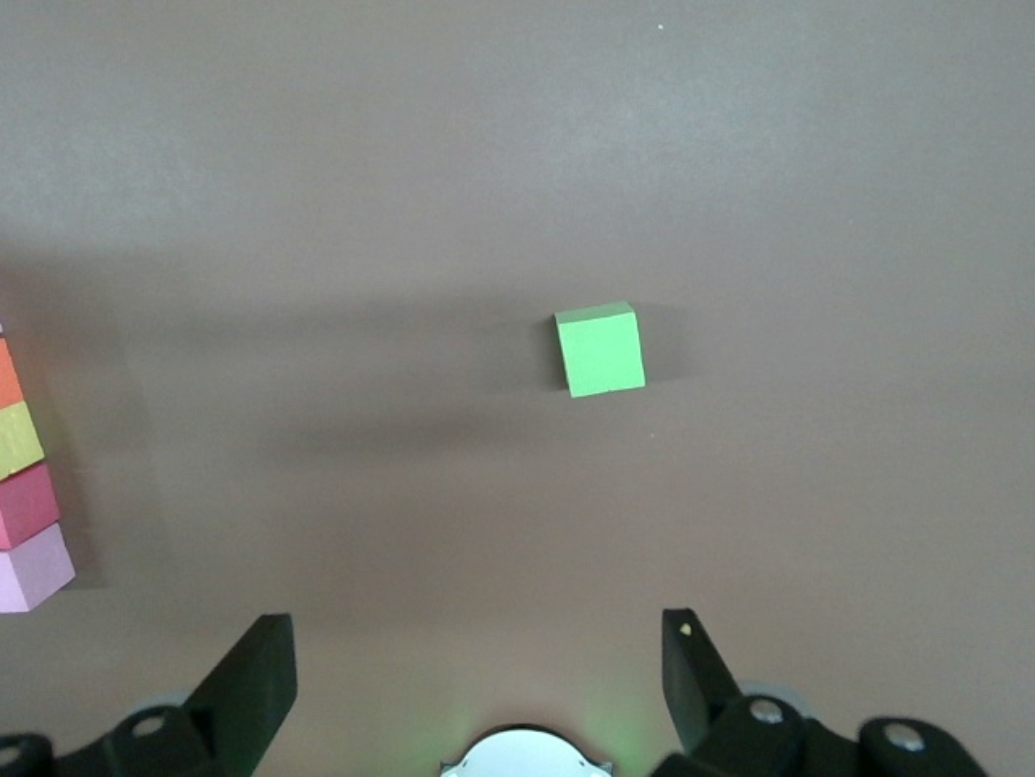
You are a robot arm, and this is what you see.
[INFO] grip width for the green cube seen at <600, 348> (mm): 61
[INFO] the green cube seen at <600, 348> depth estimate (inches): 19.0
